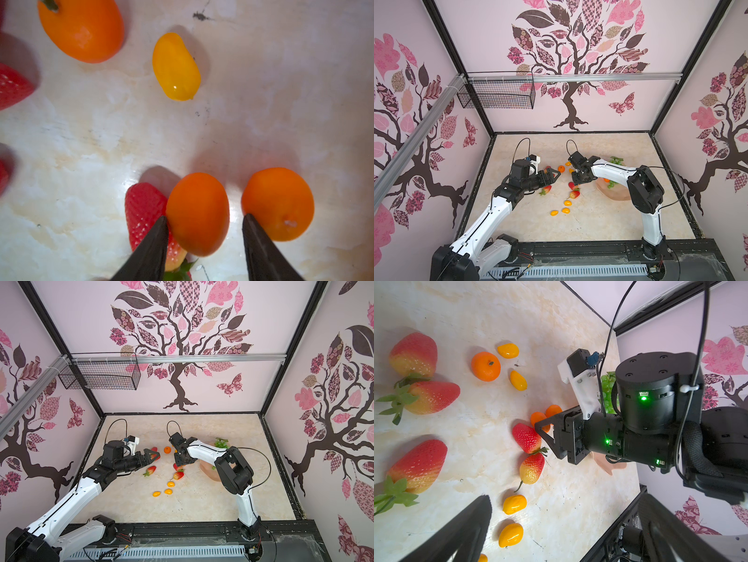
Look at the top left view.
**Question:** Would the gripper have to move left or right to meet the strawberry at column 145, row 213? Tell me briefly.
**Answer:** Left, I think.

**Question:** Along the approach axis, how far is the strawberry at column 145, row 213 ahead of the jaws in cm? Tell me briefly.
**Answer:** Approximately 0.9 cm.

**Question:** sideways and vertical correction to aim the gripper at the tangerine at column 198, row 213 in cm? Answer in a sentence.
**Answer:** That's 0.5 cm left and 1.4 cm up.

